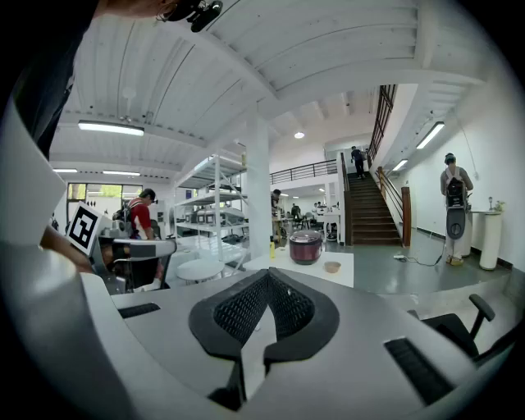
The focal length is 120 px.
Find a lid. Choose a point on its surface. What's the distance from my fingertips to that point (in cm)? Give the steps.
Where the fingertips would meet: pixel (261, 266), depth ≈ 10.7 cm
Lid: pixel (301, 236), depth ≈ 92.4 cm
Ahead = object depth − fingertip depth = 92.4 − 10.7 = 81.7 cm
Right of the fingertips ≈ 25.4 cm
Down from the fingertips ≈ 16.2 cm
Total distance = √(ahead² + right² + down²) = √(81.7² + 25.4² + 16.2²) = 87.1 cm
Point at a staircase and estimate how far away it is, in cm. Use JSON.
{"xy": [372, 222], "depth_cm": 277.4}
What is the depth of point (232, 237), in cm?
430.2
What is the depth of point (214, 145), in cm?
231.7
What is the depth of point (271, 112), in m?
1.578
